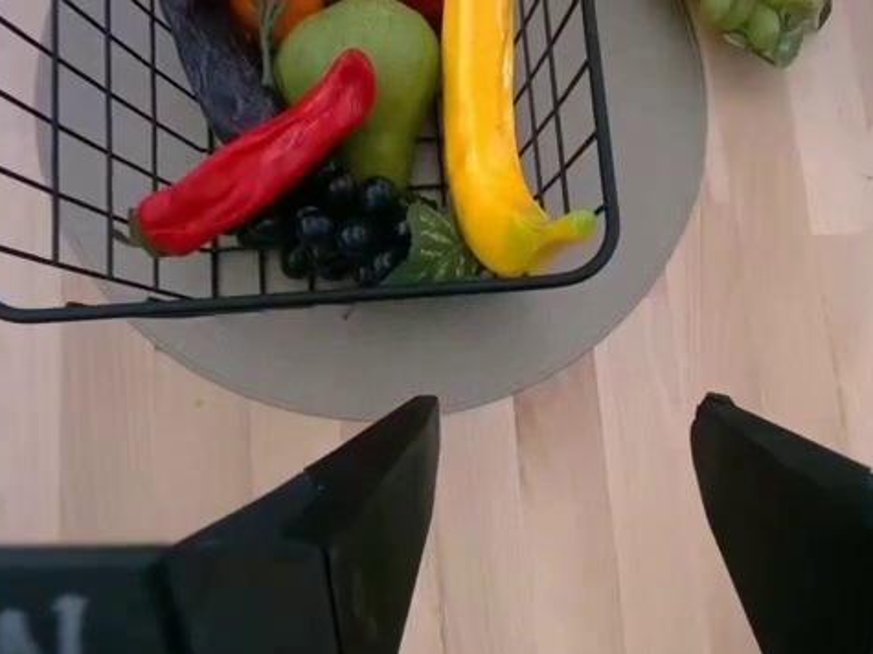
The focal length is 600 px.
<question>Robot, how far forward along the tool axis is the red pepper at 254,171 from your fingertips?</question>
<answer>167 mm.</answer>
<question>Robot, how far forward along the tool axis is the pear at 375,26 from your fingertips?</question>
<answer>211 mm.</answer>
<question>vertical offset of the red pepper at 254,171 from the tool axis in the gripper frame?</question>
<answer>Up 30 mm.</answer>
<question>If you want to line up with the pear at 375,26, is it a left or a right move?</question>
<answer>Left.</answer>
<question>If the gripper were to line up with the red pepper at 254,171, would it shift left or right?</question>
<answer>Left.</answer>
